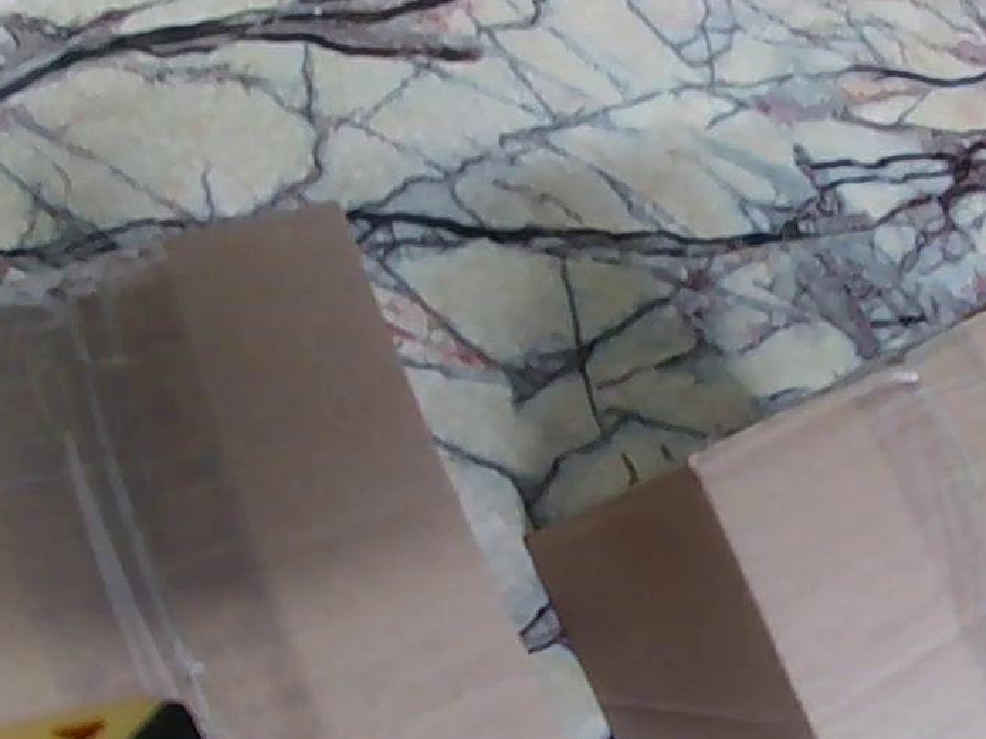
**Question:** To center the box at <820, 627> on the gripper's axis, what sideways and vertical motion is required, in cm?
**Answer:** 5.8 cm to the right, then 8.3 cm down

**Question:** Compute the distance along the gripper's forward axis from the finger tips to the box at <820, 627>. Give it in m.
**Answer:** roughly 0.090 m

